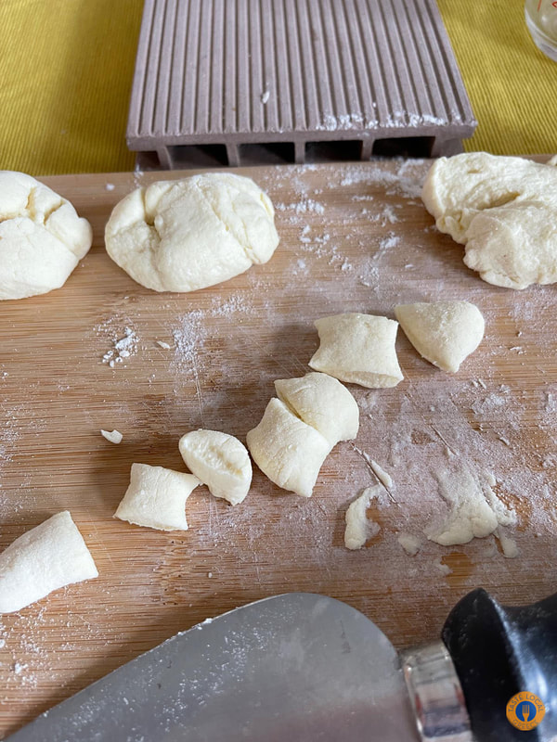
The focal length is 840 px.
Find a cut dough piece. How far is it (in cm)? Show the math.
Pixel: (192, 232)
Opposite edges: (107, 245), (272, 219)
Apparent size = √((272 - 107)² + (245 - 219)²) = 167 px
Physical size ≈ 6.3 cm
Distance = focal length · physical size / apparent size = 840 · 6.3 / 167 = 31.7 cm
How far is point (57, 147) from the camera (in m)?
0.392
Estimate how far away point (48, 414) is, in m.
0.299
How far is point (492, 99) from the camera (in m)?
0.404
